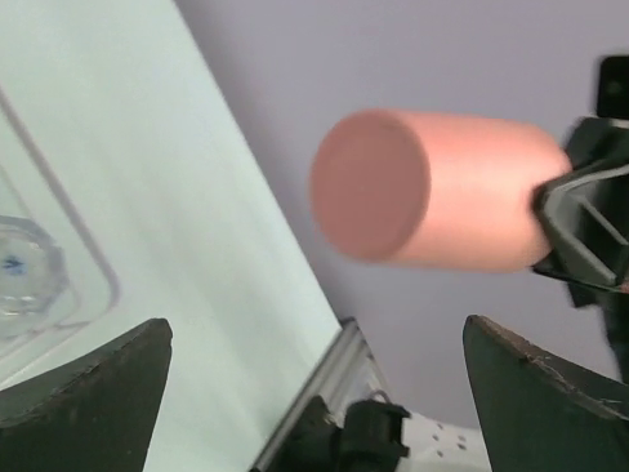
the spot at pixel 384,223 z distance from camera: 204 mm
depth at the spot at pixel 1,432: 72 mm
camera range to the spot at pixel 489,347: 123 mm
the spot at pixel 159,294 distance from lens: 532 mm
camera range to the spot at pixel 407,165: 198 mm
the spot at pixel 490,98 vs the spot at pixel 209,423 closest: the spot at pixel 209,423
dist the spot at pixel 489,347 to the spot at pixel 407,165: 93 mm
